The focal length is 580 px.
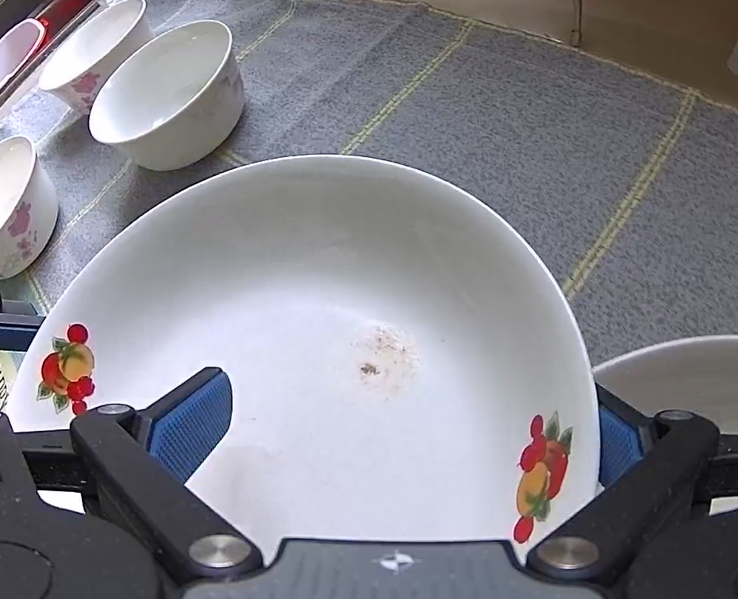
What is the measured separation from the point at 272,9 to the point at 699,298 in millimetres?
371

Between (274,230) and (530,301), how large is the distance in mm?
80

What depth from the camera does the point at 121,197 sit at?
0.37 m

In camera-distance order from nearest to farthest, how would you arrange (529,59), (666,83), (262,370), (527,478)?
(527,478) → (262,370) → (666,83) → (529,59)

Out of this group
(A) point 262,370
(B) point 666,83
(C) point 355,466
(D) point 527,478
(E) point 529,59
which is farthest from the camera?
(E) point 529,59

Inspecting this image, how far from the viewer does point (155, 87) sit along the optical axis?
37.6 cm

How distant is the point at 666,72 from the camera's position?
269 millimetres

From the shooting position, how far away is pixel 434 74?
32.4 centimetres

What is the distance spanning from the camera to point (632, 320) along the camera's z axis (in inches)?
8.64

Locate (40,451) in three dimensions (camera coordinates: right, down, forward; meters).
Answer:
(-0.053, 0.026, 0.083)

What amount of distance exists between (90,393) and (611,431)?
0.15m

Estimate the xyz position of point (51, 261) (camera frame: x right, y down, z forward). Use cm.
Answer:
(-22.0, -2.2, 36.8)

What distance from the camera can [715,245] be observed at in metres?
0.22

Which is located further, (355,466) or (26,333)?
(26,333)

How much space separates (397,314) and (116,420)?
86 mm

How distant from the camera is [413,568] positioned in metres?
0.06

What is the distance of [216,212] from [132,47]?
0.30 meters

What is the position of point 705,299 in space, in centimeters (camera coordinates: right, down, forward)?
(13.5, 0.3, 21.0)

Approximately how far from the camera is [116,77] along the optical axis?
0.36 metres

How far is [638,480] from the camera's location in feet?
0.23

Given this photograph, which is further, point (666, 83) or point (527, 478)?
point (666, 83)

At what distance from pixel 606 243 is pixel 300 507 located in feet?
0.56

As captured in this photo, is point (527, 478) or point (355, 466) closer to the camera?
point (527, 478)
